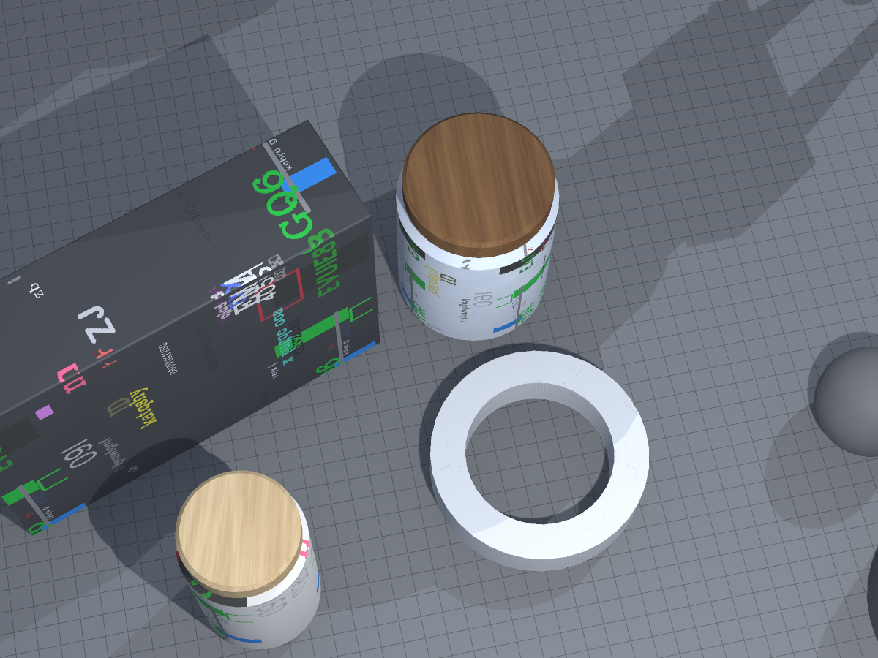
(1) Camera-wise, the jar near (x=475, y=225) or the surface at (x=85, y=205), which is closer? Tell me briefly.
Solution: The jar near (x=475, y=225).
(2) What depth does the camera see the surface at (x=159, y=190) at? Tell me briefly.
Solution: Maybe 0.918 metres.
(3) Can you measure the jar near (x=475, y=225) to the surface at (x=85, y=205)? Tell me briefly.
Solution: About 0.252 metres apart.
(4) At what distance from the camera does the surface at (x=303, y=545) appear? Tell me briefly.
Solution: Close to 0.737 metres.
(5) What's the z-distance of the surface at (x=503, y=163) from the camera? Tell me briefly.
Solution: Approximately 0.795 metres.
(6) Need to know the nearer one: the surface at (x=650, y=393) or the surface at (x=58, y=436). Tell me briefly.
Solution: The surface at (x=58, y=436) is nearer.
(7) please estimate depth for the surface at (x=301, y=295)
Tell me briefly.
Solution: That's 0.773 metres.
